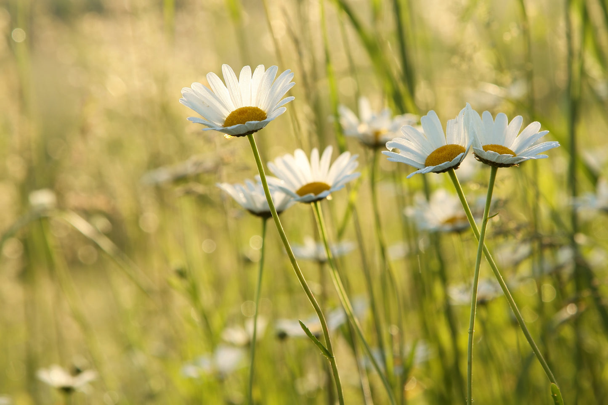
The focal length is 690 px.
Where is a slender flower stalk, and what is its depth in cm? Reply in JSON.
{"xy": [475, 286], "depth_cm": 31.1}
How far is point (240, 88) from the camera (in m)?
0.371
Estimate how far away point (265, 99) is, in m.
0.364
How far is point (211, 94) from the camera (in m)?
0.364
